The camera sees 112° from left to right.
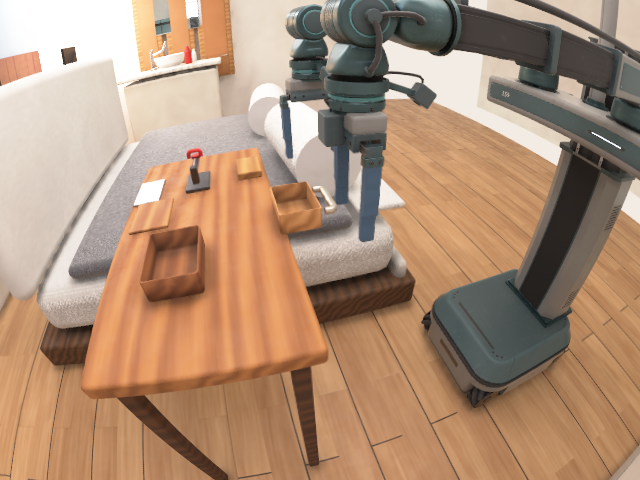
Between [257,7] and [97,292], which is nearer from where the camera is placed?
[97,292]

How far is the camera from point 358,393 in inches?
45.79

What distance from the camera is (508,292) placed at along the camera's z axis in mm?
1207

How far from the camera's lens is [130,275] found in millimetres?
577

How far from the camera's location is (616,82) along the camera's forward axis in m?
0.35

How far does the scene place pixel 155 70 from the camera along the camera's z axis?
291.9 cm

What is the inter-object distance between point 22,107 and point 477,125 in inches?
190.96

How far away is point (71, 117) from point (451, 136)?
3763 mm

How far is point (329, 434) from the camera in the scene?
1.03 m

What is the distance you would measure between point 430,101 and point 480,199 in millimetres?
2323

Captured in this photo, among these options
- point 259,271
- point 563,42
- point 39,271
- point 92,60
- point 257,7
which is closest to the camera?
point 563,42

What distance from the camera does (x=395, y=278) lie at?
146.5 centimetres

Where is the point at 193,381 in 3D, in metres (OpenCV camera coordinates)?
(-0.182, 0.203, 0.415)

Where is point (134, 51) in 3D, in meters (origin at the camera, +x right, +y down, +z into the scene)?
(-2.235, -2.271, 3.030)

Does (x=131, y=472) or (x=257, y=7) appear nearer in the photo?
(x=131, y=472)

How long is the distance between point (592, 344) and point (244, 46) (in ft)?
14.20

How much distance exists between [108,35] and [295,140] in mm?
3504

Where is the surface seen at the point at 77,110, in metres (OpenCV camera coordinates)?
(-1.482, -0.792, 1.498)

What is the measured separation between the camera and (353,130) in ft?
1.02

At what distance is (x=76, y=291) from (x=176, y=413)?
64.3 cm

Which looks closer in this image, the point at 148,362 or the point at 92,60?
the point at 148,362

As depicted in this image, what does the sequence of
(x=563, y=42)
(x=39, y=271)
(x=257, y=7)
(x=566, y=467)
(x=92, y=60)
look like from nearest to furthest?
1. (x=563, y=42)
2. (x=566, y=467)
3. (x=39, y=271)
4. (x=92, y=60)
5. (x=257, y=7)

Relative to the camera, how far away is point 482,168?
2.84m
